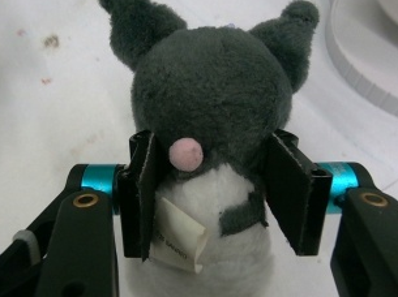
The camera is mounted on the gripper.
Check whether the paper tag near (179, 235) measures more than 3.3 cm from side to side. No
